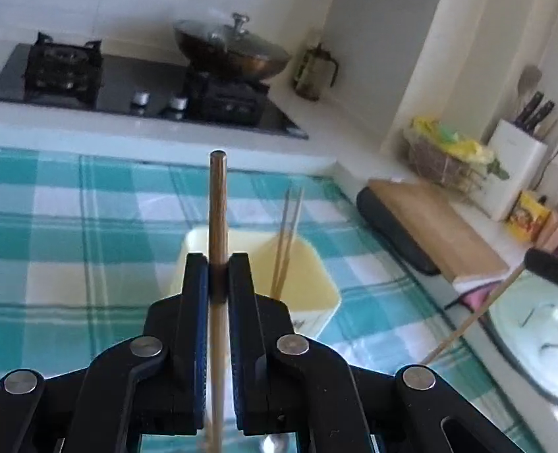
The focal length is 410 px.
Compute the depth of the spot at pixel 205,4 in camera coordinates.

112.3 cm

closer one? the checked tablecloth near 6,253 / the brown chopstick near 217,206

the brown chopstick

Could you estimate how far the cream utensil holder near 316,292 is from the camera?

47.2 cm

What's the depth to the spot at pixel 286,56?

99.2 cm

